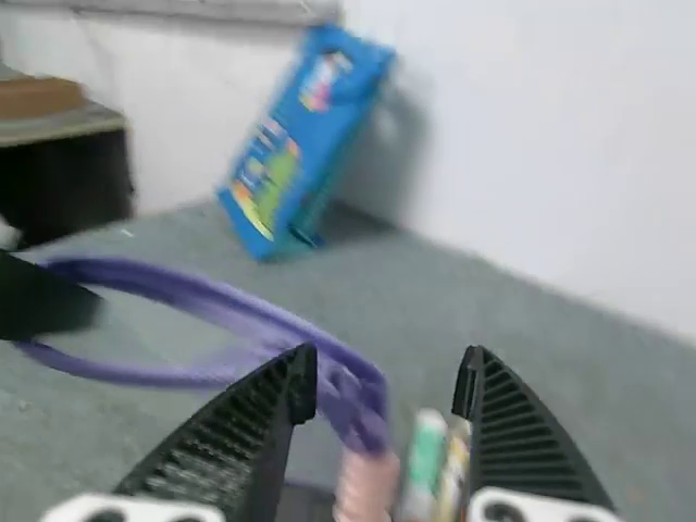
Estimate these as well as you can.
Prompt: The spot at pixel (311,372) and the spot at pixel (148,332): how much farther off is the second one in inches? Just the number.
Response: 12.8

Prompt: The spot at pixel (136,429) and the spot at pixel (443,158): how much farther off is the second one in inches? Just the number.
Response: 8.6

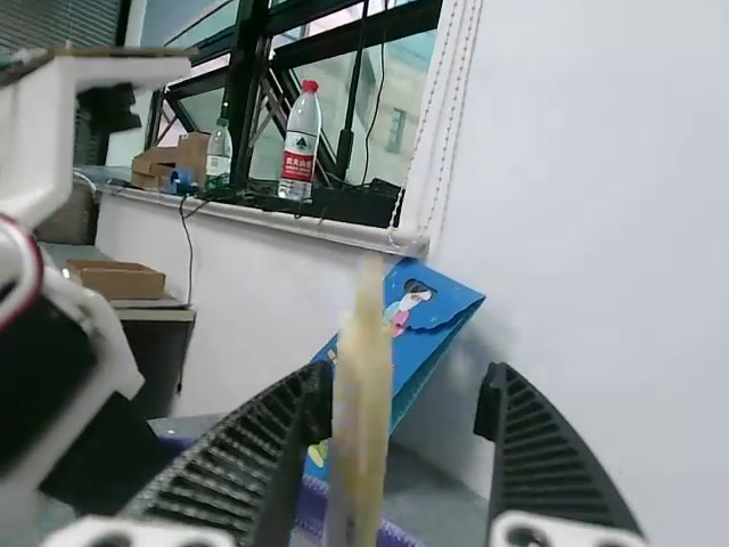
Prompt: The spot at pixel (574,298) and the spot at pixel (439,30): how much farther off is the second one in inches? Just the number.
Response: 7.4

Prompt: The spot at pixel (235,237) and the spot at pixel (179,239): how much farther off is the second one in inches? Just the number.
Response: 10.8

